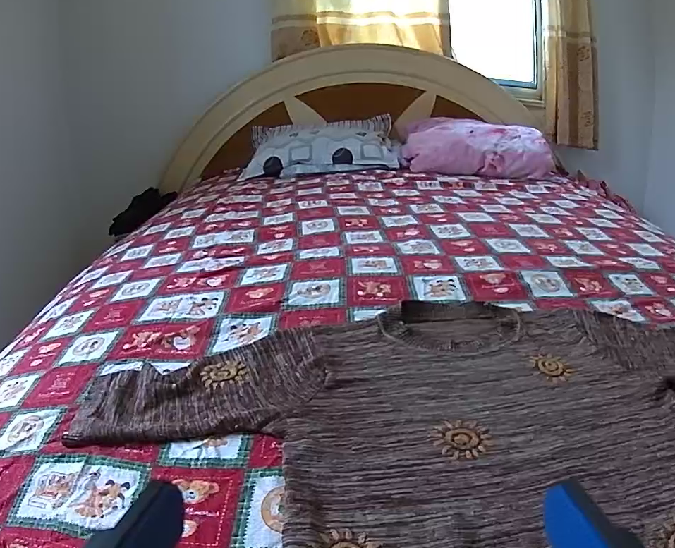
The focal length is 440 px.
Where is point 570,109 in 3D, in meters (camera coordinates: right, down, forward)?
(1.084, -0.845, 1.759)

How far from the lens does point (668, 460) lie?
280mm

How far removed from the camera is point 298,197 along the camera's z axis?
130.8 cm

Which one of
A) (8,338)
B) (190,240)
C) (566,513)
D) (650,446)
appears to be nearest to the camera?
(566,513)

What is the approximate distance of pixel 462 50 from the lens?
6.067 ft

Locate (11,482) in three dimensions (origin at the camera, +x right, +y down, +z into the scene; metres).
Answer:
(-0.353, 0.195, 0.320)

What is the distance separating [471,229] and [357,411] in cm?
63.3

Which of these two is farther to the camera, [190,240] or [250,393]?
[190,240]

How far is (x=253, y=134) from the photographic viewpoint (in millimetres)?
1877

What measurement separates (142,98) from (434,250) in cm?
173.2

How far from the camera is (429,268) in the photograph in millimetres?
724

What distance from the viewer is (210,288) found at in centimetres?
71.8

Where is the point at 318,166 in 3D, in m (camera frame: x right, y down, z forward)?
(-0.075, -0.419, 1.634)

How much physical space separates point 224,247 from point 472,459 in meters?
0.753

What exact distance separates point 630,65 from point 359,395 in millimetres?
2424

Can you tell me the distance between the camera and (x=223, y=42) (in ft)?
5.800

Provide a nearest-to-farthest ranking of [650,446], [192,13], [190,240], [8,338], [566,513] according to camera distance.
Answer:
[566,513]
[650,446]
[190,240]
[8,338]
[192,13]

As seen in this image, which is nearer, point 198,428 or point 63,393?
point 198,428

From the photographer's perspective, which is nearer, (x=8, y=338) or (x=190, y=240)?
(x=190, y=240)

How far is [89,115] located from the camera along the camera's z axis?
6.025 feet

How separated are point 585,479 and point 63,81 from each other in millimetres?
2415

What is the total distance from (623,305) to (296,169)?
129.9cm

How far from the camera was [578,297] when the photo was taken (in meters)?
0.618
